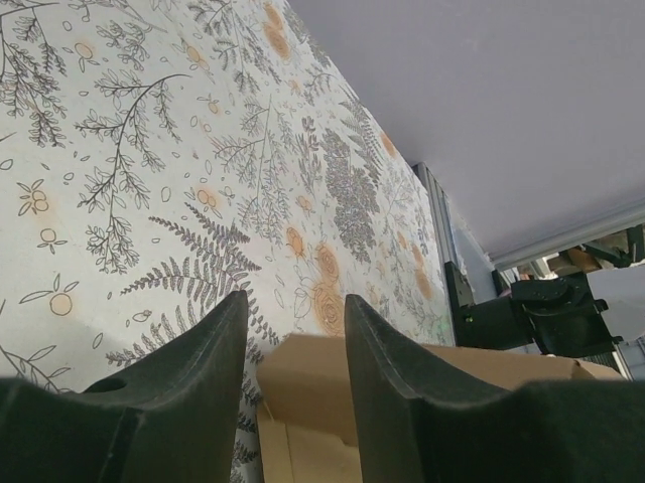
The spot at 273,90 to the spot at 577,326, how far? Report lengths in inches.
Approximately 15 in.
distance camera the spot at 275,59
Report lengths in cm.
Depth: 41 cm.
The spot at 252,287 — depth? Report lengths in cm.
25 cm or so.
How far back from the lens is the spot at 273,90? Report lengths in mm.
It's 381 mm away.
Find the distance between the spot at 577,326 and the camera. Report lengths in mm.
Close to 460 mm.
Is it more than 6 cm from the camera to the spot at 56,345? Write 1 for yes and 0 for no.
1
